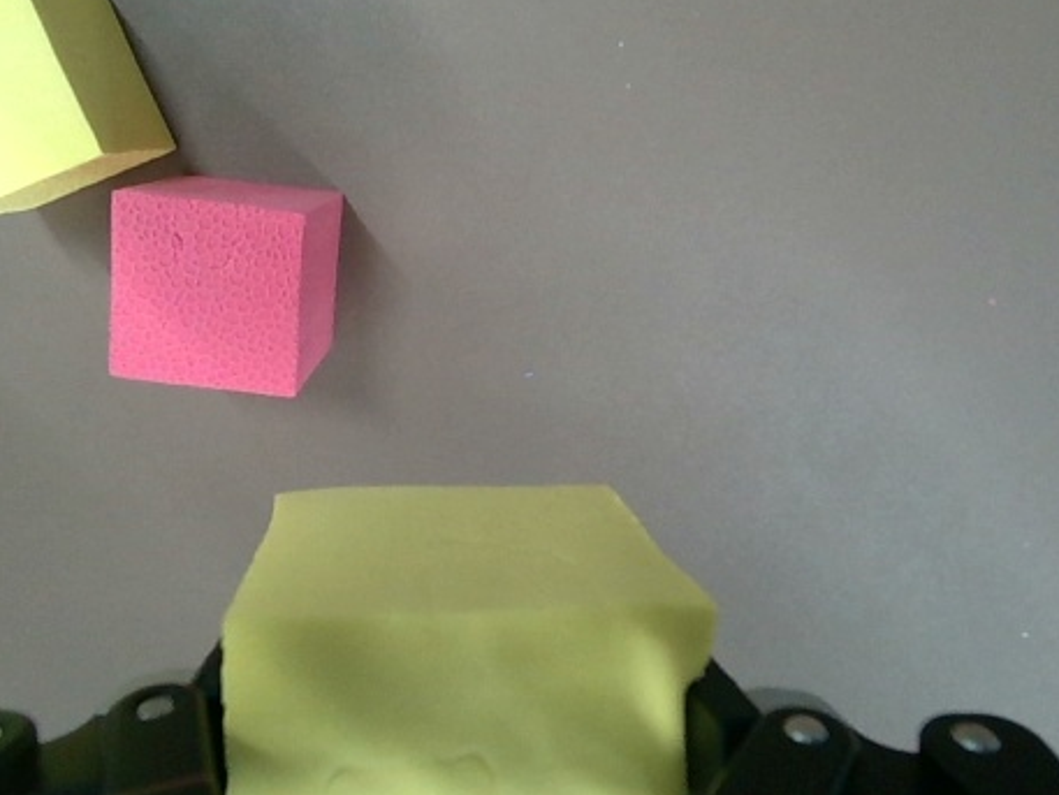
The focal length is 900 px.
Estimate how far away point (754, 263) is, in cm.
34.3
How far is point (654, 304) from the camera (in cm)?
34.6
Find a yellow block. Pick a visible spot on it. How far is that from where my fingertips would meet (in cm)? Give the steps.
Where the fingertips would meet: at (465, 655), depth ≈ 16.4 cm
Yellow block: at (459, 664), depth ≈ 11.2 cm
Forward = object depth - fingertip depth = 11.2 - 16.4 = -5.2 cm
Right of the fingertips ≈ 0.3 cm
Down from the fingertips ≈ -1.9 cm
Distance = sqrt(forward^2 + right^2 + down^2) = sqrt((-5.2)^2 + 0.3^2 + (-1.9)^2) = 5.5 cm
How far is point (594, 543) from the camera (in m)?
0.138
